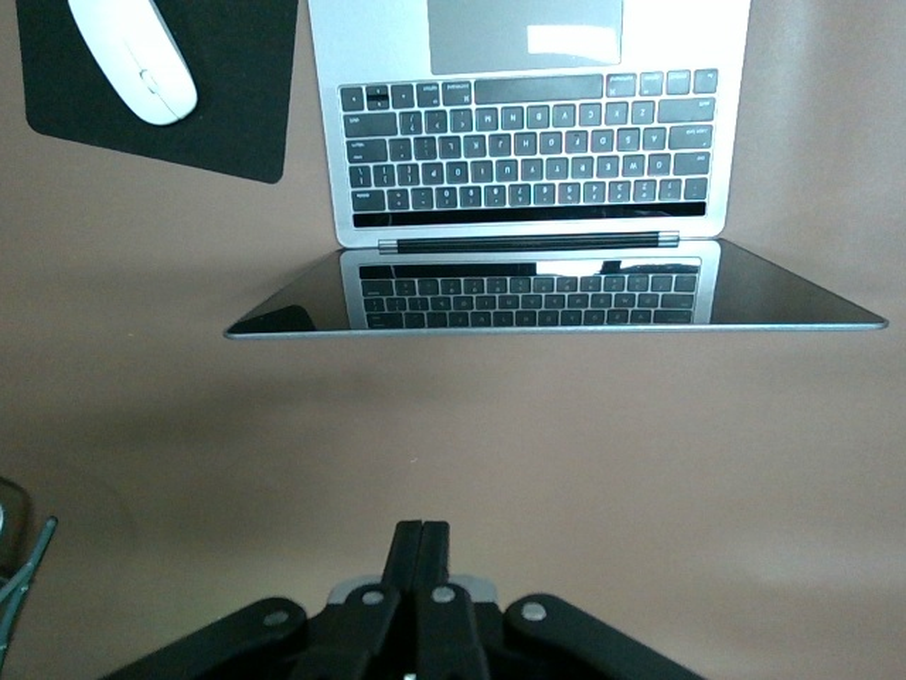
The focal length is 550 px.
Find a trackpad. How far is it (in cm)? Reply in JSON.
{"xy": [479, 36], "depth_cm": 38.5}
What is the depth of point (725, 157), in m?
0.401
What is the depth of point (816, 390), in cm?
46.3
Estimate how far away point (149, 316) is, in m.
0.483
